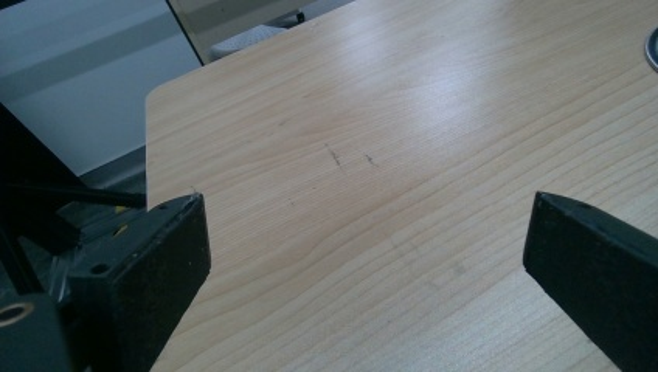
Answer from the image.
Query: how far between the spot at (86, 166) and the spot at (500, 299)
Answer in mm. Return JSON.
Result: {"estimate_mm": 1555}
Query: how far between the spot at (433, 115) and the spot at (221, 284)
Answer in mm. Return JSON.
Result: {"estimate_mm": 193}
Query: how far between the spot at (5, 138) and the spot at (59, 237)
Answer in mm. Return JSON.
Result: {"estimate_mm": 353}
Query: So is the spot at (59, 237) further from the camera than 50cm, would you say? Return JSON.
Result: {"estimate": true}
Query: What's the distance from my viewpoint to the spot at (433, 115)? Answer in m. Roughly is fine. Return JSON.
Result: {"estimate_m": 0.26}
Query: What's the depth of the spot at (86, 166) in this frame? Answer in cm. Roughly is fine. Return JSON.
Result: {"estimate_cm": 131}
